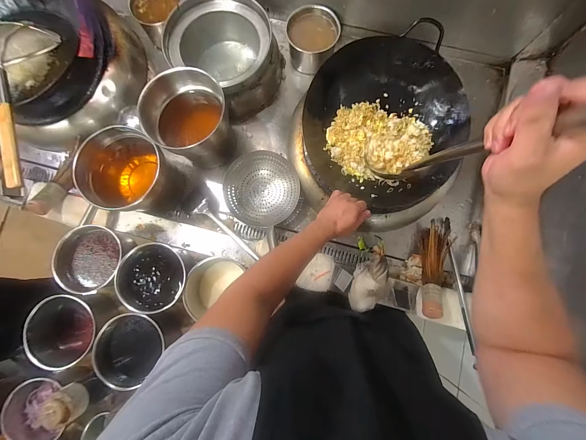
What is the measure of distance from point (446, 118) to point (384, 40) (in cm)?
27.1

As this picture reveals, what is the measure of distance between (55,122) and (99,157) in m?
0.40

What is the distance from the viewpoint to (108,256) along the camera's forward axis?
2.354 feet

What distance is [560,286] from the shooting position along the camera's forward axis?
0.66m

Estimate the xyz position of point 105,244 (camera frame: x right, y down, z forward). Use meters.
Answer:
(-0.513, 0.068, 0.715)

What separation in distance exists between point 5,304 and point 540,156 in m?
1.75

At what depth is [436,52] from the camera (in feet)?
2.25

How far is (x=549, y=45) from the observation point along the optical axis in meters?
0.79

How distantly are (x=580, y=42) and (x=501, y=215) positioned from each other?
0.85 m

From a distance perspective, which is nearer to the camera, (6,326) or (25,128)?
(25,128)

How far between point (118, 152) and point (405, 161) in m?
0.80

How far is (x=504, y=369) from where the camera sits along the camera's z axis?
32.2cm

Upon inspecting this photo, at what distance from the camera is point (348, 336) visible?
0.41m

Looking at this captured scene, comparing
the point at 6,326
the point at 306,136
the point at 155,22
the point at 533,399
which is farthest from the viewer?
the point at 6,326

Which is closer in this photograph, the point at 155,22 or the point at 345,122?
the point at 345,122

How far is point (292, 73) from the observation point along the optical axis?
96.7cm

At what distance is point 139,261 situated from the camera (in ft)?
2.26

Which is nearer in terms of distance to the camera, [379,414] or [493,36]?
[379,414]

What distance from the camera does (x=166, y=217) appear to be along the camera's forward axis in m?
0.88

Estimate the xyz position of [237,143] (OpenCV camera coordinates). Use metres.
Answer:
(-0.202, -0.276, 0.943)

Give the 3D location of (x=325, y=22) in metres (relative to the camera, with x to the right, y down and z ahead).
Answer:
(0.108, -0.653, 0.864)

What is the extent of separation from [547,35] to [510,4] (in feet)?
0.47

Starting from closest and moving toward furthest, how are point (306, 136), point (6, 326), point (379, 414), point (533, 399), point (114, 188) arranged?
point (379, 414) < point (533, 399) < point (306, 136) < point (114, 188) < point (6, 326)
